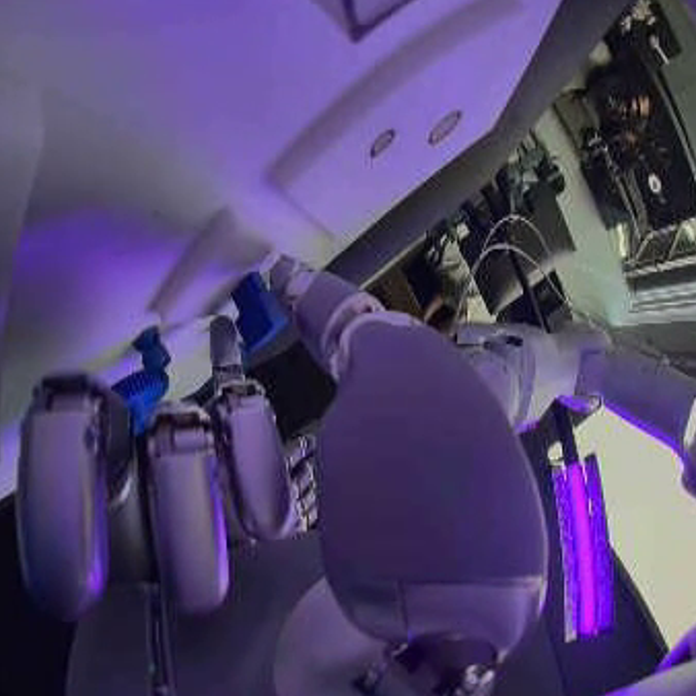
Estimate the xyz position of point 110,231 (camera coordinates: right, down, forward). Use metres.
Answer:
(-0.061, -0.026, 0.053)

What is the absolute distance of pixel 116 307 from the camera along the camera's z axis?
78 mm

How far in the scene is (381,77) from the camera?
78 millimetres

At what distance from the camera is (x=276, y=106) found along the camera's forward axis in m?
0.065

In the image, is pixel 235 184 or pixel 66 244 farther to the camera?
pixel 235 184

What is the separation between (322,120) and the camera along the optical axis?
0.267 feet

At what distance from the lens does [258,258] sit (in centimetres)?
12.6

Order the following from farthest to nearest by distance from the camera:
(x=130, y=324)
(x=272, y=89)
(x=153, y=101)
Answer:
(x=130, y=324), (x=272, y=89), (x=153, y=101)

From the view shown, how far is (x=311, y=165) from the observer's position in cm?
8.9

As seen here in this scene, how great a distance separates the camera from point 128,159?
44mm

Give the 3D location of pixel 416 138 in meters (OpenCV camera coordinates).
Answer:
(0.036, -0.082, 0.123)

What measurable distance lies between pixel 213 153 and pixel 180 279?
0.046 m

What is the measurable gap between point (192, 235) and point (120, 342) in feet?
0.187

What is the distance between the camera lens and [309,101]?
0.072 m

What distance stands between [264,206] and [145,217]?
49 mm

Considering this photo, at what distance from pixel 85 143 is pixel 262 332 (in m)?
0.092

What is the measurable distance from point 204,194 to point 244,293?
0.181 ft

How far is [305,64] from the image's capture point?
0.194 feet

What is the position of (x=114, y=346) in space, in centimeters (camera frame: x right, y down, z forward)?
(-10.3, -0.2, 9.5)

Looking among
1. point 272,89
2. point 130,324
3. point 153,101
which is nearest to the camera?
point 153,101

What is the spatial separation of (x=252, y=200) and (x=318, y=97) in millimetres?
38

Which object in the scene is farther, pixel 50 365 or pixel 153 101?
pixel 50 365
